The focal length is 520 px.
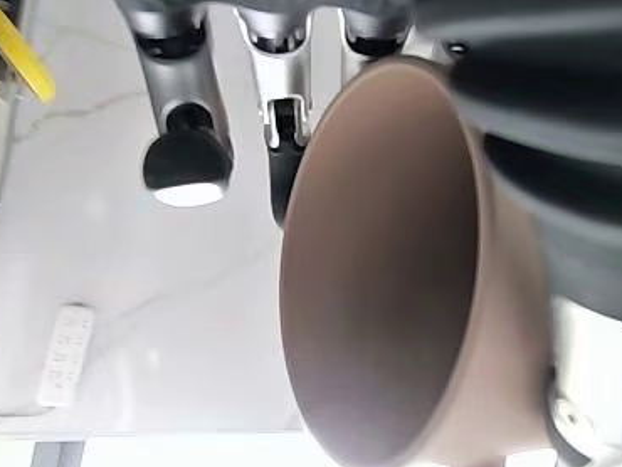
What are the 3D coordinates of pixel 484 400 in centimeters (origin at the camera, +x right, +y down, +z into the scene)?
(2.8, 2.7, 8.3)

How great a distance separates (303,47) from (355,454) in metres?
0.106

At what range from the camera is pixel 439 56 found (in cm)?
13.9

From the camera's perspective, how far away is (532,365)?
8.4cm

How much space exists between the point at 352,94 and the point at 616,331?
77mm

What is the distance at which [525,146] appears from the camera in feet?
0.212

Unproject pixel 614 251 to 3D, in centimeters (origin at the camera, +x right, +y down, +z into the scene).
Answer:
(3.5, 0.2, 5.8)

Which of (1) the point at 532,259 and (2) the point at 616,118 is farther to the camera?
(1) the point at 532,259

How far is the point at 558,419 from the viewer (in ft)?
0.272

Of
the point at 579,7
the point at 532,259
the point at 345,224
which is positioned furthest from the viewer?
the point at 345,224

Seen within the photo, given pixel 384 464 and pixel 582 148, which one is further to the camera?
pixel 384 464

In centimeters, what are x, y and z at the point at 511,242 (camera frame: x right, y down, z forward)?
(3.2, 0.2, 8.0)

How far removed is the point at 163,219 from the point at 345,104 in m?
1.164

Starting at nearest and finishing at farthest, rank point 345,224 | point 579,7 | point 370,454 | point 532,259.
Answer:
point 579,7, point 532,259, point 370,454, point 345,224

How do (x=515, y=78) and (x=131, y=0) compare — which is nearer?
(x=515, y=78)

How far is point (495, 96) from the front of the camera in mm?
61

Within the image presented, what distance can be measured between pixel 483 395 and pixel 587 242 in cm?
3.4

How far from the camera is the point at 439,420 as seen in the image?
0.272ft

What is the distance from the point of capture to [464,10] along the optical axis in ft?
0.195

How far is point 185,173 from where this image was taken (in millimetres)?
132

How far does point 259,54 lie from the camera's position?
146mm

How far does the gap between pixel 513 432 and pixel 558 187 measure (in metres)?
0.048
